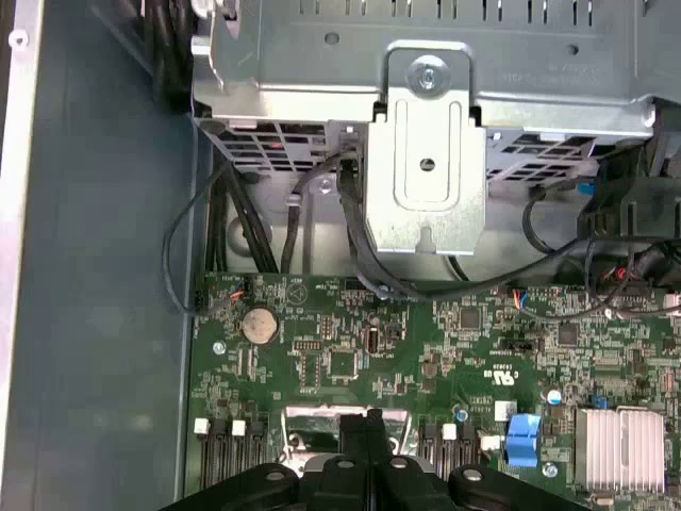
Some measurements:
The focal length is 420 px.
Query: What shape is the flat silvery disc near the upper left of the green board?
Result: Round, like a coin
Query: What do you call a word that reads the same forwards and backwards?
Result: A word that reads the same in both directions is called a palindrome.
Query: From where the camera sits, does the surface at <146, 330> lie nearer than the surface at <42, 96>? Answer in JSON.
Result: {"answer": false}
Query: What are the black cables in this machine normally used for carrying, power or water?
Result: Power
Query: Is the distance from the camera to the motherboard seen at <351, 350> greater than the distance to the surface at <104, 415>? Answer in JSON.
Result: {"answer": true}
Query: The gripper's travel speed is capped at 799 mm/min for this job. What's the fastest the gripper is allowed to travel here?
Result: 799 mm/min
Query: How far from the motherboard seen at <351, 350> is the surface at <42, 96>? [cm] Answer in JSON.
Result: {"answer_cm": 18.8}
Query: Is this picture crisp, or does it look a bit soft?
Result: A bit soft and grainy
